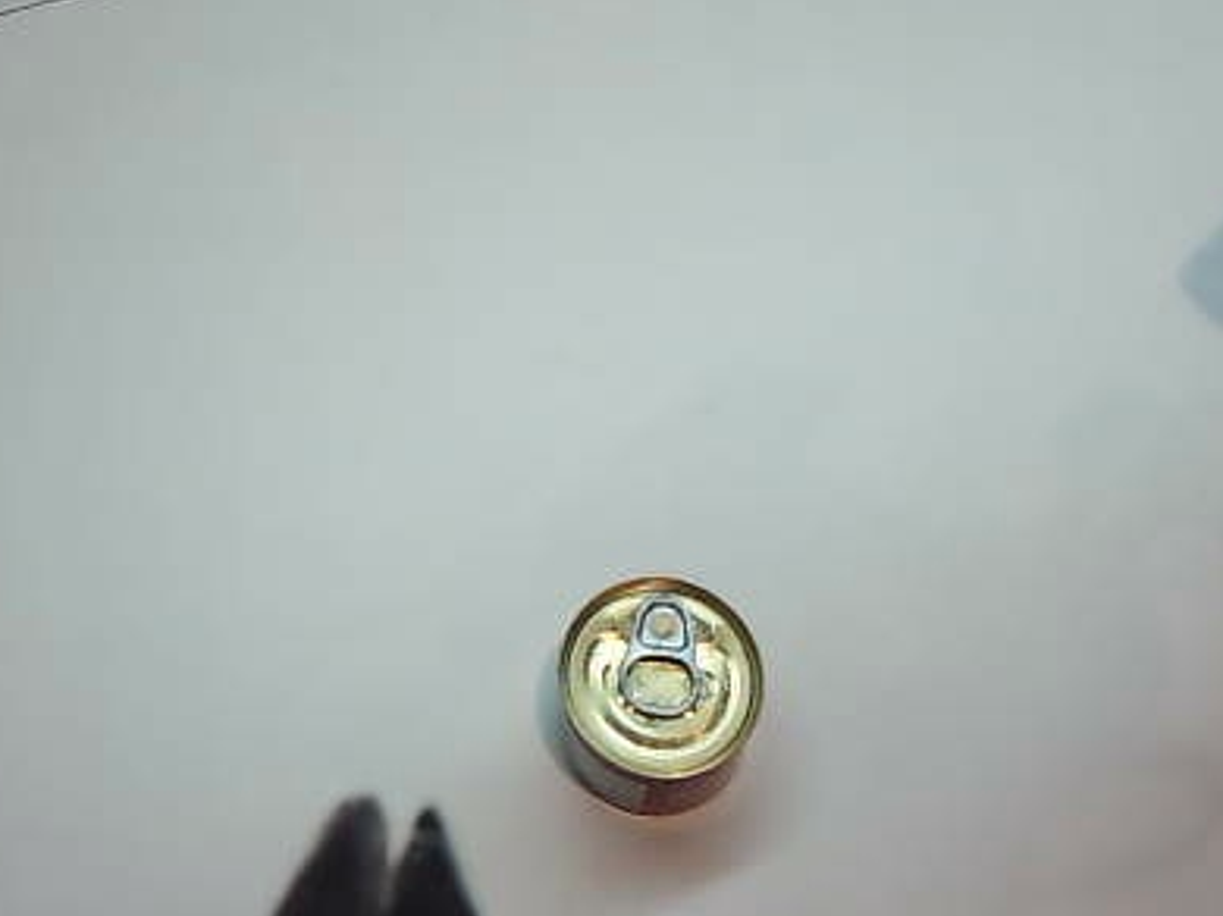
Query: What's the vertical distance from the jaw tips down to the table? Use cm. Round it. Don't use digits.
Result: Thirty centimetres.
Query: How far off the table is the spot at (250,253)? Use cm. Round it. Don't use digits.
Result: Zero centimetres.
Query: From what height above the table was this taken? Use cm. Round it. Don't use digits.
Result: Forty centimetres.
